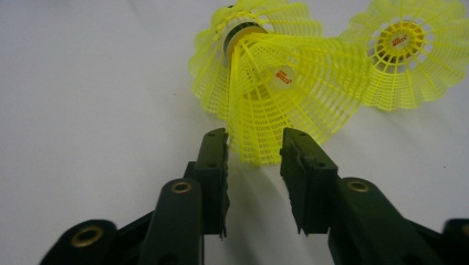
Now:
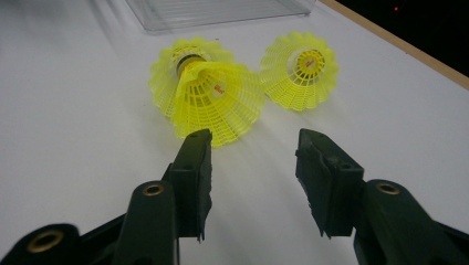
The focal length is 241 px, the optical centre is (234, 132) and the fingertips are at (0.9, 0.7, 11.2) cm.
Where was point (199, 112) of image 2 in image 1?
[254, 108]
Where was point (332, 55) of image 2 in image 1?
[463, 30]
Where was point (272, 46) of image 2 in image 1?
[361, 15]
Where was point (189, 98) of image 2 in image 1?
[241, 88]
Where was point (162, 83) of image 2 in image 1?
[203, 63]
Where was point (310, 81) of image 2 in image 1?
[399, 66]
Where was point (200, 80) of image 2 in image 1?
[257, 61]
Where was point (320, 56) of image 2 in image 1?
[422, 31]
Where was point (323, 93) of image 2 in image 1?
[431, 87]
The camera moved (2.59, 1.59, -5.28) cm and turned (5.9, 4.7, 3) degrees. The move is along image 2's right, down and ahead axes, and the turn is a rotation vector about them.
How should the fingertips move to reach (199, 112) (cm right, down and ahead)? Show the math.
Same point in image 1: (254, 108)
Lens distortion: small
With the camera's turn undone = (254, 108) rotated by (-5.9, -4.7, -3) degrees = (234, 132)
Shift in x = 234 − 199 = 35 px
Pixels from centre = 234 − 234 = 0 px
Depth = (focal length × move right − pixels from centre × move ahead) ÷ shift = (241 × 2.59 − 0 × (-5.28)) ÷ 35 = (624.19 − 0) ÷ 35 = 624.19 ÷ 35 = 17.8 cm
Right of the camera = (x − centre x) × depth ÷ focal length = (199 − 234) × 17.8 ÷ 241 = -2.6 cm
Down from the camera = (y − centre y) × depth ÷ focal length = (112 − 132) × 17.8 ÷ 241 = -1.5 cm
From the fingertips = (right, down, depth) − fingertips = (-2.6, -1.5, 17.8) − (0.9, 0.7, 11.2) = (-3.5, -2.2, 6.6) cm
Between the fingers? no
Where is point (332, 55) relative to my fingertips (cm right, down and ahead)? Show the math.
Same point in image 1: (463, 30)
Lens distortion: small
With the camera's turn undone = (463, 30) rotated by (-5.9, -4.7, -3) degrees = (416, 54)
Shift in x = 416 − 332 = 84 px
Pixels from centre = 416 − 234 = 182 px
Depth = (focal length × move right − pixels from centre × move ahead) ÷ shift = (241 × 2.59 − 182 × (-5.28)) ÷ 84 = (624.19 − (-960.96)) ÷ 84 = 1585.15 ÷ 84 = 18.9 cm
Right of the camera = (x − centre x) × depth ÷ focal length = (332 − 234) × 18.9 ÷ 241 = 7.7 cm
Down from the camera = (y − centre y) × depth ÷ focal length = (55 − 132) × 18.9 ÷ 241 = -6.0 cm
From the fingertips = (right, down, depth) − fingertips = (7.7, -6.0, 18.9) − (0.9, 0.7, 11.2) = (6.8, -6.7, 7.7) cm
Between the fingers? no
